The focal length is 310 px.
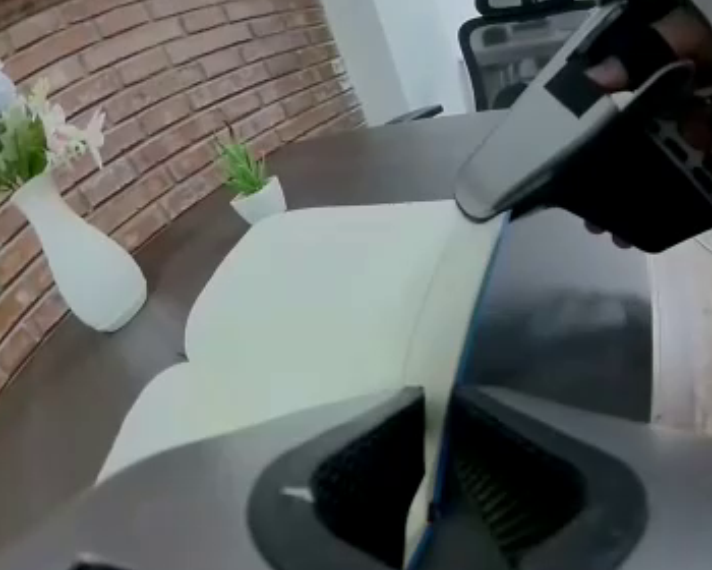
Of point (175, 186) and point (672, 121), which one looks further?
point (175, 186)

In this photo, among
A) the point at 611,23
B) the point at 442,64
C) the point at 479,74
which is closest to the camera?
the point at 611,23

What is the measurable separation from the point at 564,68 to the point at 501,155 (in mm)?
40

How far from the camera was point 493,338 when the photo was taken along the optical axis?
158 millimetres

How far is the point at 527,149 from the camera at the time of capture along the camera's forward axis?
9.2cm

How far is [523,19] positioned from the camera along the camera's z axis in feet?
2.314

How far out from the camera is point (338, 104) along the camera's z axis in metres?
0.940

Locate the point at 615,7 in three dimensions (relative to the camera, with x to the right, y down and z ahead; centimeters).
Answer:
(7.9, -9.0, 5.1)

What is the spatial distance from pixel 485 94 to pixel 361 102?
17.76 inches

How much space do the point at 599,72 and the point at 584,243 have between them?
0.141 meters

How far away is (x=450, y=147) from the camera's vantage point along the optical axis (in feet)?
1.246

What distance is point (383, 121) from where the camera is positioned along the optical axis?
992 mm

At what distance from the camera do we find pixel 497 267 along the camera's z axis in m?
0.193

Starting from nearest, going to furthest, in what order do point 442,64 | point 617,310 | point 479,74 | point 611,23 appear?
1. point 611,23
2. point 617,310
3. point 479,74
4. point 442,64

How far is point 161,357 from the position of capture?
0.926 feet

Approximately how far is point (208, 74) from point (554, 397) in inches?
35.28

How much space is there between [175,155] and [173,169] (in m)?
0.033

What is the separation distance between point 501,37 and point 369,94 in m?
0.523

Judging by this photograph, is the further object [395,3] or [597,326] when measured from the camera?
[395,3]

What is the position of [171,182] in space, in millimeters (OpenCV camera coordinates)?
(-429, -219, 661)

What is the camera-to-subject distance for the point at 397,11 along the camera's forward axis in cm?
75.7

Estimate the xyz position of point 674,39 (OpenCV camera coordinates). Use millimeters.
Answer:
(99, -79, 45)
